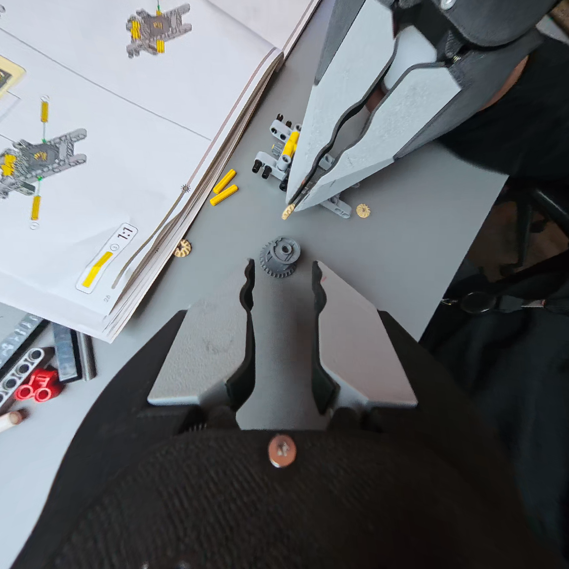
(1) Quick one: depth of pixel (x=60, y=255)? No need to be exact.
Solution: ~14 cm.
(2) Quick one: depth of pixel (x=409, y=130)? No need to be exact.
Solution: ~13 cm.
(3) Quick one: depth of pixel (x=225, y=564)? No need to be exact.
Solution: ~4 cm.
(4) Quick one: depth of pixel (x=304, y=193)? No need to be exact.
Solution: ~15 cm.
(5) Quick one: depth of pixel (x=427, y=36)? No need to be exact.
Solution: ~12 cm.
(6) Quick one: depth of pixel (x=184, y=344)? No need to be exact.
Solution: ~8 cm.
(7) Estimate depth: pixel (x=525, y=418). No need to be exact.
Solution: ~18 cm.
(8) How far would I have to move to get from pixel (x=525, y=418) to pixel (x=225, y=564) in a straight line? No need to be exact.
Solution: ~25 cm.
